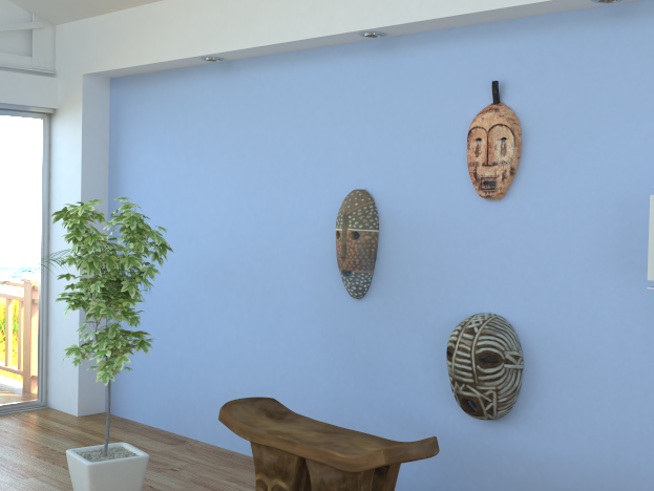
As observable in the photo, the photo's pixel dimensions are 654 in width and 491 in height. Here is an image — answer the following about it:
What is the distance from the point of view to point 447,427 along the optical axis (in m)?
4.19

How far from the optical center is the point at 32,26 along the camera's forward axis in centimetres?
608

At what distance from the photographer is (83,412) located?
19.9 feet

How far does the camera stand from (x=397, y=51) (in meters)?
4.38

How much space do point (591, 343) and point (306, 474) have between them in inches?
50.7

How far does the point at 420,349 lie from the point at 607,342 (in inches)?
37.4

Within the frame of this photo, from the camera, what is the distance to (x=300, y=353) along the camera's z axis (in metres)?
4.87

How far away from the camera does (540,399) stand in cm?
386

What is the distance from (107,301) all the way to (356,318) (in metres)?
1.20

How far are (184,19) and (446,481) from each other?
2.87 metres

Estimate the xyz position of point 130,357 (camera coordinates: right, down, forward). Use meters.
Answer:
(-1.25, 0.71, 5.98)

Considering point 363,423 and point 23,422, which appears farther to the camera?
point 23,422

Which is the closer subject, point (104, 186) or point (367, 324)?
point (367, 324)

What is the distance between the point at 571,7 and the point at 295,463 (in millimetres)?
2150

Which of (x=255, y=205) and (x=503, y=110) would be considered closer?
(x=503, y=110)

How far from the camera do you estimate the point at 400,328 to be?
14.4ft

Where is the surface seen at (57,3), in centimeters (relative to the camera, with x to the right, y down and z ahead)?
(-168, -151, 584)

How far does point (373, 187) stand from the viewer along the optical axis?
4.50 metres

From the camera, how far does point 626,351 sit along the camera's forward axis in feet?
11.7

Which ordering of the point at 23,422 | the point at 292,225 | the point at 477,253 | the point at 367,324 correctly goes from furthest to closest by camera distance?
the point at 23,422
the point at 292,225
the point at 367,324
the point at 477,253

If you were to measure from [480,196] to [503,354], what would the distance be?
697 mm

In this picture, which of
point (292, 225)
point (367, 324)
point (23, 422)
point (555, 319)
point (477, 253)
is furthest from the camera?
point (23, 422)

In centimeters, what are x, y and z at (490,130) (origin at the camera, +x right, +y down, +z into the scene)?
(70, -49, 394)
